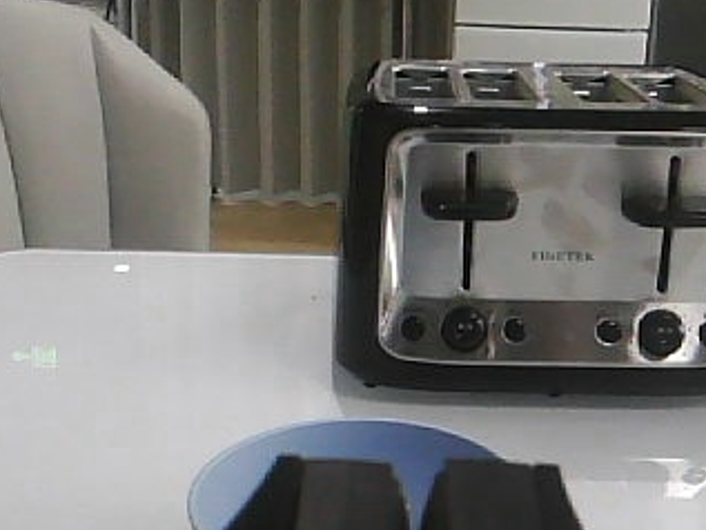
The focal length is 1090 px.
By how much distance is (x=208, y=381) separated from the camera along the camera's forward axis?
687mm

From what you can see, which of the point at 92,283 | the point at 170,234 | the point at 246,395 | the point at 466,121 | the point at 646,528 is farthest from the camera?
the point at 170,234

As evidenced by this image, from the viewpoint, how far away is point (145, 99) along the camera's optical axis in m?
1.618

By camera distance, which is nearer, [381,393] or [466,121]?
[466,121]

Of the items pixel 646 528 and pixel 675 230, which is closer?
pixel 646 528

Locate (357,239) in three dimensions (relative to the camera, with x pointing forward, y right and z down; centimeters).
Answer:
(63.0, 0.3, -1.5)

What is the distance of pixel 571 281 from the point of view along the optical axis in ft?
2.066

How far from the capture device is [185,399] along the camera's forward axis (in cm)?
66.1

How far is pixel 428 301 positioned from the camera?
635mm

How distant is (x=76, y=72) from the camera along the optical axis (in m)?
1.599

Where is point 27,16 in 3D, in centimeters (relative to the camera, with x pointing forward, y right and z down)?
(155.1, -44.6, -34.1)

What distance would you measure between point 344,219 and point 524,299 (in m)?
0.115

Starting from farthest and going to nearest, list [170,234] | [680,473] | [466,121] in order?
[170,234] → [466,121] → [680,473]

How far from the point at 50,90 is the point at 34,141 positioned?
0.247 ft

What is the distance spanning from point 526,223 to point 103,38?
3.722ft

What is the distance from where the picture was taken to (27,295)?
845 mm

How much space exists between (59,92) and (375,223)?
1.079m

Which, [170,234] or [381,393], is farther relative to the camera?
[170,234]

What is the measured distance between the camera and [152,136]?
162.9 centimetres

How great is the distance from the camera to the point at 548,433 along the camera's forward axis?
0.612 metres

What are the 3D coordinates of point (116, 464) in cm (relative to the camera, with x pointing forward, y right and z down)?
(57.9, -12.3, 10.4)

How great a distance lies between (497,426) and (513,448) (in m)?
0.029

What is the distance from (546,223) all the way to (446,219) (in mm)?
58
